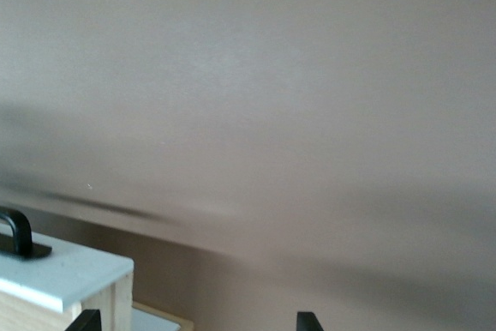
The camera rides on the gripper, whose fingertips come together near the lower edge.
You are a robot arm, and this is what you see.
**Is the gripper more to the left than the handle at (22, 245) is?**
nope

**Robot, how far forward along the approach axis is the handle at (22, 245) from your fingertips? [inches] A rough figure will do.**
4 inches

